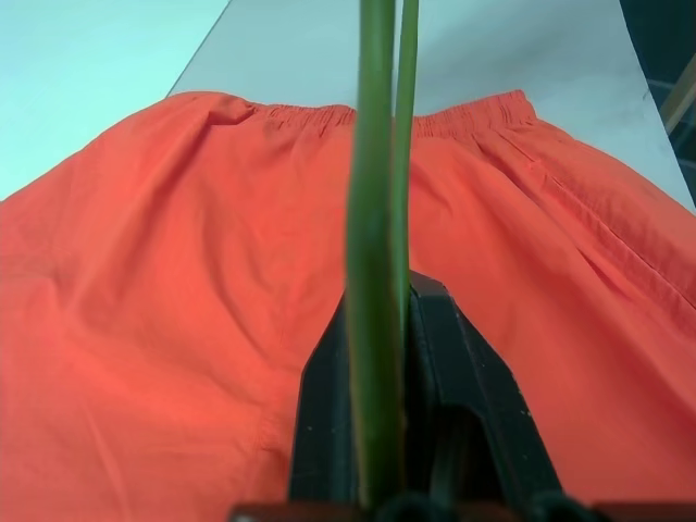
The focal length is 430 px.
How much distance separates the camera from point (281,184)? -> 27.5 centimetres
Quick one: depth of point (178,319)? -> 22.8 centimetres
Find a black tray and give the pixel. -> Not in frame
